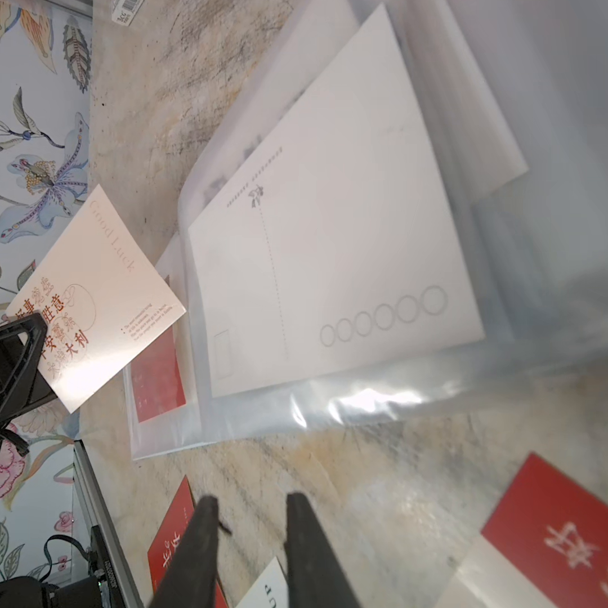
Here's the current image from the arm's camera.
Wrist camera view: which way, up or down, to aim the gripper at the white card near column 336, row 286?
up
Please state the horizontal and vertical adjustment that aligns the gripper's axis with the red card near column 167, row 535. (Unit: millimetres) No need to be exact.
left by 75 mm / down by 232 mm
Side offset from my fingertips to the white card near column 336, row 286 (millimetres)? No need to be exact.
right by 28 mm
